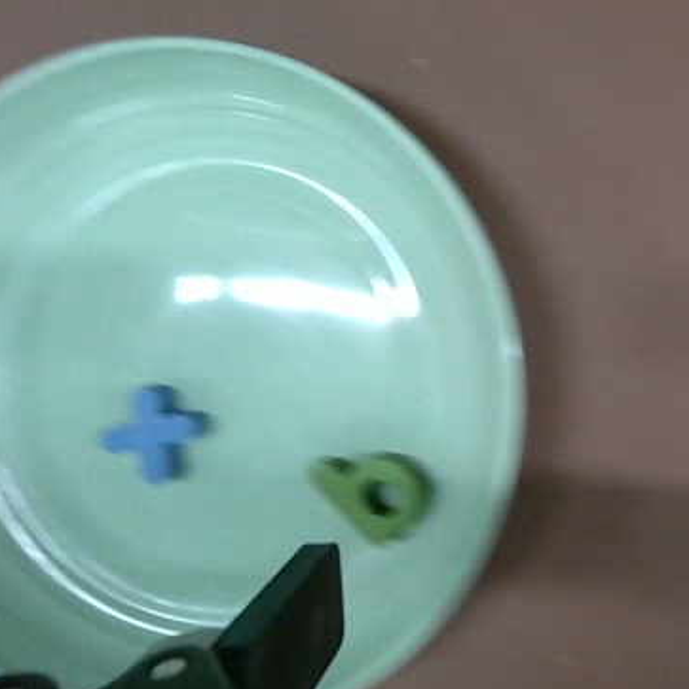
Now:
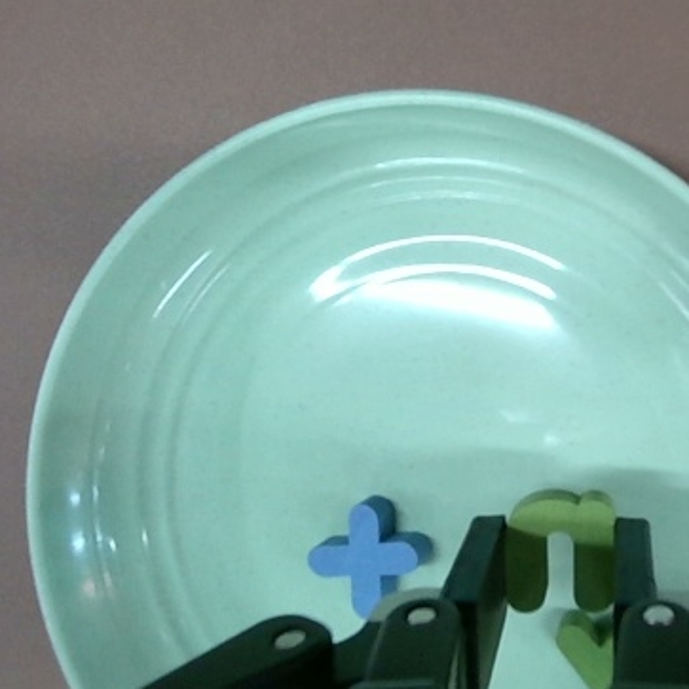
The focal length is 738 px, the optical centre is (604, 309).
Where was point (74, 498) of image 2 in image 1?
out of view
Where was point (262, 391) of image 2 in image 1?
[54, 301]
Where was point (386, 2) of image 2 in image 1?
out of view
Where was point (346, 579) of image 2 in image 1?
[132, 453]
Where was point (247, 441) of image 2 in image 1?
[42, 345]
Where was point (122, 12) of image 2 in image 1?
out of view
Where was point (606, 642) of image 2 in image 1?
[350, 482]
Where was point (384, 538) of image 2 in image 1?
[165, 413]
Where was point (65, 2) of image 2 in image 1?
out of view
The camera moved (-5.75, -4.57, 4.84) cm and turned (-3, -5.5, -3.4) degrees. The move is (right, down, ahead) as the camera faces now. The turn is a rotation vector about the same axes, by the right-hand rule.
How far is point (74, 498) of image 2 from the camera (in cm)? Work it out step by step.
Match in image 1: out of view, so can't triangulate
Estimated depth: about 18.3 cm
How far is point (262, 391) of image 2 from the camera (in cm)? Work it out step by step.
Match in image 1: (54, 301)
Lens distortion: small
Corrected for the turn = (54, 301) rotated by (3, 5.5, 3.4) degrees = (158, 235)
Parallax in y = 235 - 391 = -156 px
Pixels from centre = 235 - 309 = -74 px
Depth = (focal length * move down - pixels from centre * move ahead) / parallax = (738 * (-4.57) - (-74) * 4.84) / (-156) = (-3372.66 - (-358.16)) / (-156) = -3014.5 / (-156) = 19.3 cm
